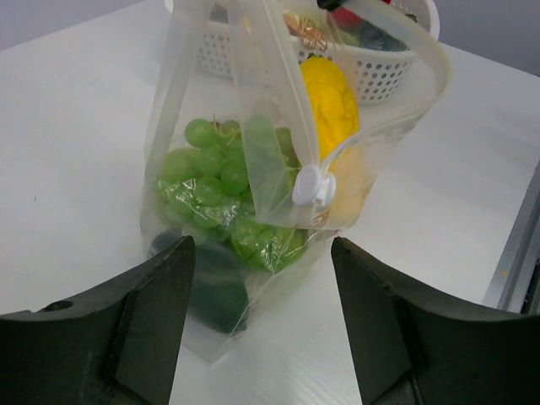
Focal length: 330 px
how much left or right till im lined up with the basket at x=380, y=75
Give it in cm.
13.1 centimetres right.

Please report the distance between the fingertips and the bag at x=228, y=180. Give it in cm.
8.0 centimetres.

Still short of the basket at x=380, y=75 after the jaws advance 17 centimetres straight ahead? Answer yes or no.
Yes.

